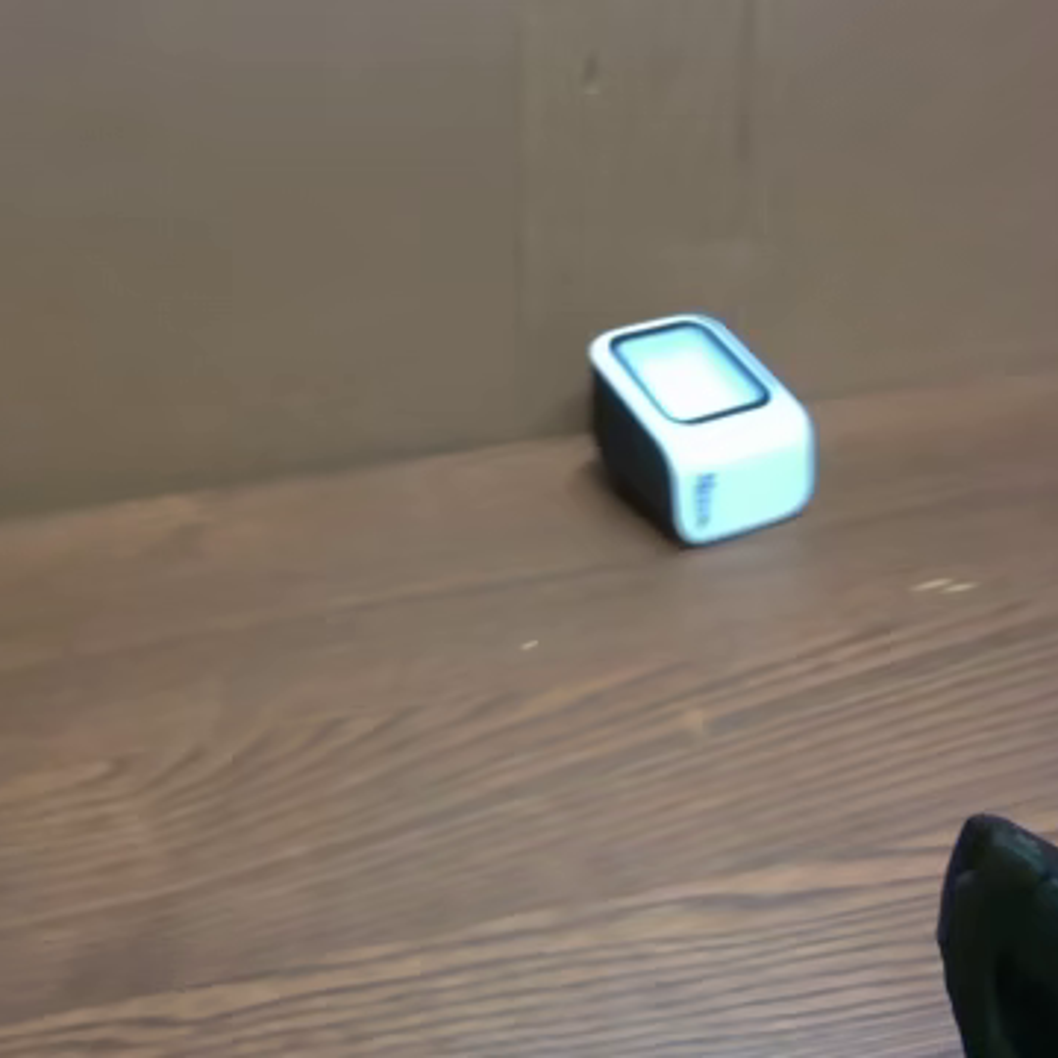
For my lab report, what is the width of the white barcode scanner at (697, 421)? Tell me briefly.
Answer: 0.114m
